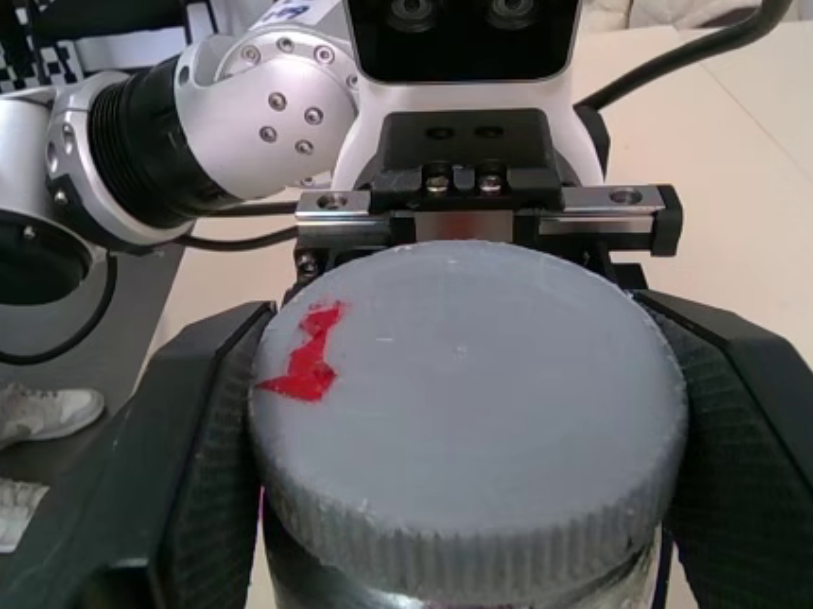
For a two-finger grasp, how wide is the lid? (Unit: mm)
Approximately 44 millimeters.

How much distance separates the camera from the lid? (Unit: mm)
Approximately 74 millimeters.

